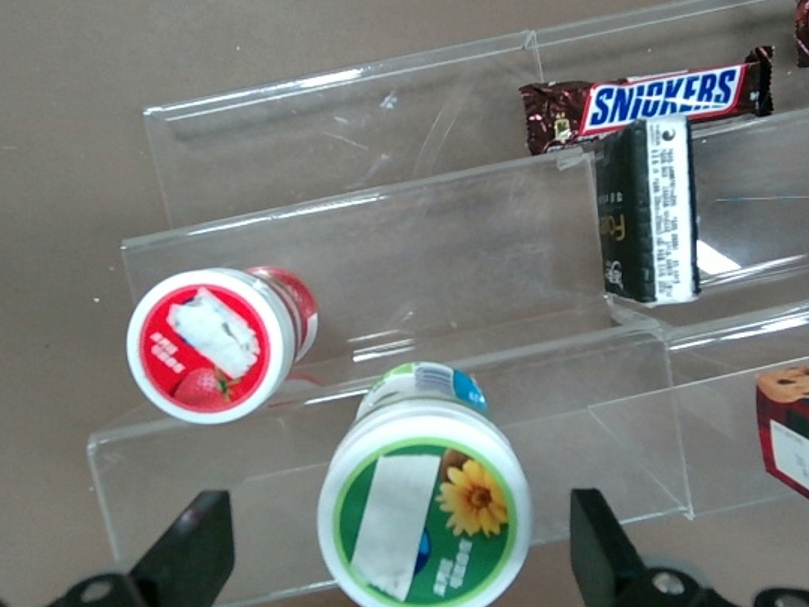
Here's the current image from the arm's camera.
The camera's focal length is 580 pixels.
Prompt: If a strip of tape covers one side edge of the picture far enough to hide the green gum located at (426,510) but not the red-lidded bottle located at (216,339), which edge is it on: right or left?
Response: right

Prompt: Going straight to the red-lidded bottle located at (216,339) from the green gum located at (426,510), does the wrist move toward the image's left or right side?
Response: left

